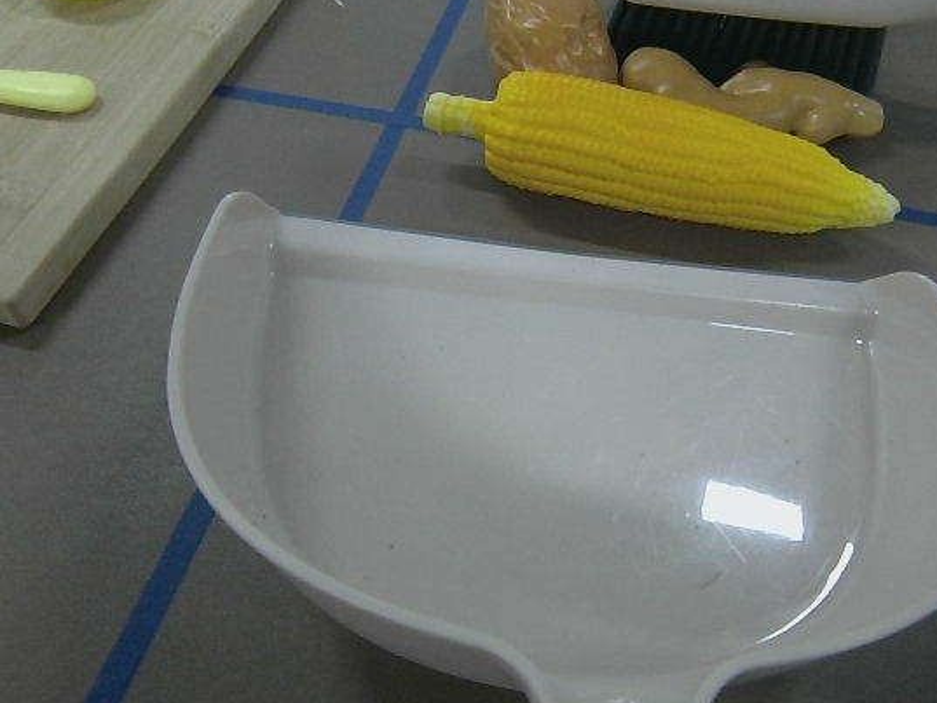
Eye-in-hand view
> Suppose the tan ginger root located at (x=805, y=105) and the yellow corn cob swapped spots. In the image, which side of the tan ginger root would the yellow corn cob then be on: right or left?
Right
> If the yellow corn cob drifted to the left in the image, would it gain clearance from the tan ginger root?
Yes
